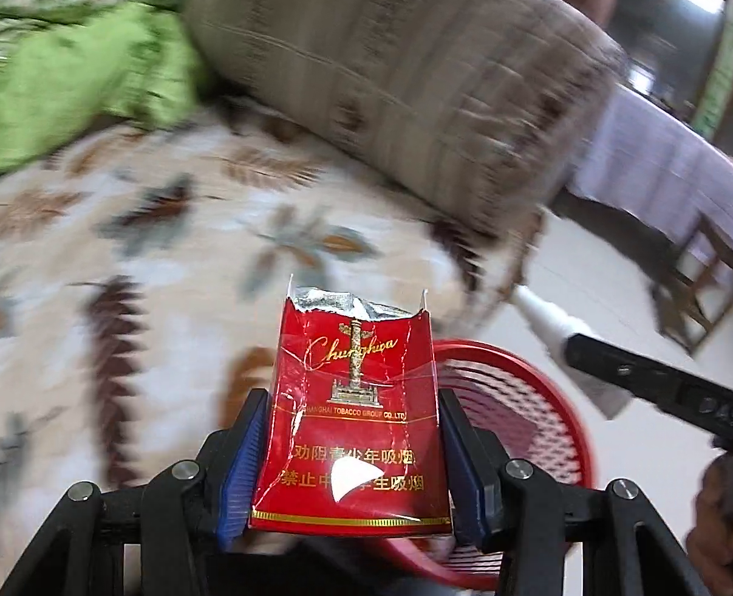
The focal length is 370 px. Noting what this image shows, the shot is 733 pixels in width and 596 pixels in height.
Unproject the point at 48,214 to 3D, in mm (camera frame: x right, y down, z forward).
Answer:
(-392, -105, 329)

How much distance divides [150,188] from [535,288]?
3.766ft

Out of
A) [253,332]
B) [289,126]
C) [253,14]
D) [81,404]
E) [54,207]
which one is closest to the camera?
[81,404]

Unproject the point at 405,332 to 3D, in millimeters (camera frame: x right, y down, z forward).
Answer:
(14, 12, 128)

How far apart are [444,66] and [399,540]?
460 millimetres

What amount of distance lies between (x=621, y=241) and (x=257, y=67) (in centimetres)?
191.4

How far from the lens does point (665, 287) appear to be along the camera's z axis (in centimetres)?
134.8

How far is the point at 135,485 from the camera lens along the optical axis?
177mm

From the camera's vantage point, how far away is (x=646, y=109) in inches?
44.45

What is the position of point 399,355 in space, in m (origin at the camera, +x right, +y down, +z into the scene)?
(0.011, 0.019, 0.122)

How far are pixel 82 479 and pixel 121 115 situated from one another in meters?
0.691

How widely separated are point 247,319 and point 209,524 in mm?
237

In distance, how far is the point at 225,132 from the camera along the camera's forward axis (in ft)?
1.838

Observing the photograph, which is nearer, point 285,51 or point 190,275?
point 190,275

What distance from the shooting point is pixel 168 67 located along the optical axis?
20.12 inches

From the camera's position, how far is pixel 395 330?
0.421 ft

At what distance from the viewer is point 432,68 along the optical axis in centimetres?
38.3

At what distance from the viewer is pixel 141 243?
328 millimetres

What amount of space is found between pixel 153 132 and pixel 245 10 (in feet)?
0.877

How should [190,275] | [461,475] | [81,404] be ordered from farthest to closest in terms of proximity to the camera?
[190,275] > [81,404] > [461,475]

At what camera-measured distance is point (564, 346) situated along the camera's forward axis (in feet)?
0.545

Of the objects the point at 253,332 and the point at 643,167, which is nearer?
the point at 253,332
